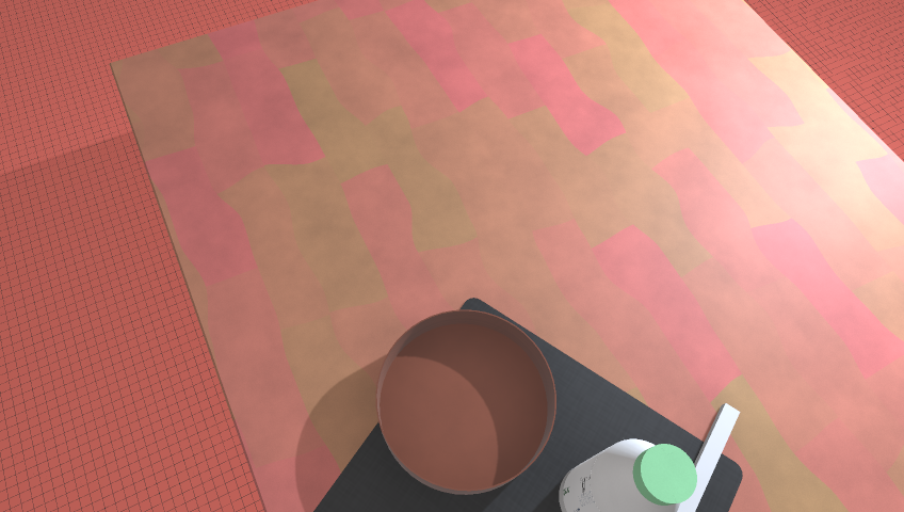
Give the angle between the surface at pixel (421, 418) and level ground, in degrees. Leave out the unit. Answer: 0
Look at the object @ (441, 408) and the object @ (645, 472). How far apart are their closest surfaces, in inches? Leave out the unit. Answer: 1.0
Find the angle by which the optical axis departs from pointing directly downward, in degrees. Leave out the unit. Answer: 27
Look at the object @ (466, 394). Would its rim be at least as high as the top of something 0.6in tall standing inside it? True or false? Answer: true
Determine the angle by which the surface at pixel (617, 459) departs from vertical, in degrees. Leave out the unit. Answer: 22
